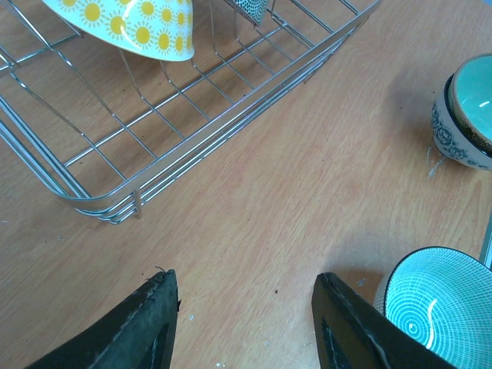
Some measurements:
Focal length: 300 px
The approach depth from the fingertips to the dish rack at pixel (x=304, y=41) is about three hundred forty-two millimetres.
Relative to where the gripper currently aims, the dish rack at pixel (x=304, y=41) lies seventy millimetres right and sixty-seven millimetres up.
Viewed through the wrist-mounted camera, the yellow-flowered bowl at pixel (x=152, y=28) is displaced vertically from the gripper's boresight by seventy-seven millimetres up.
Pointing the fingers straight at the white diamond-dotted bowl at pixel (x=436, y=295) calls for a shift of one hundred fifty-nine millimetres right and one hundred twenty-two millimetres down.
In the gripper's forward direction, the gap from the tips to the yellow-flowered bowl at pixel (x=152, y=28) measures one hundred sixty-one millimetres.
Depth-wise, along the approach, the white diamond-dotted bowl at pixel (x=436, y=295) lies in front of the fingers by one hundred fourteen millimetres.
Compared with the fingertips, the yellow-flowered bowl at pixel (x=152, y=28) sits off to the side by sixty-six millimetres left.
